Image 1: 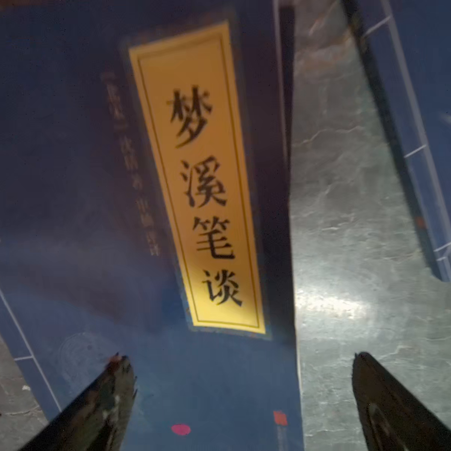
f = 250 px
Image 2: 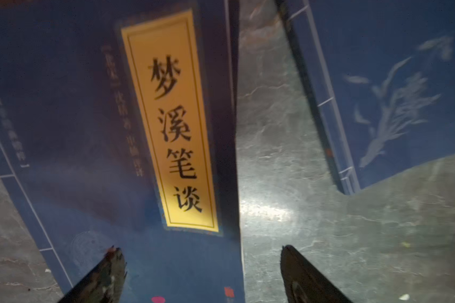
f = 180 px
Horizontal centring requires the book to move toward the right.
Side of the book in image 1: left.
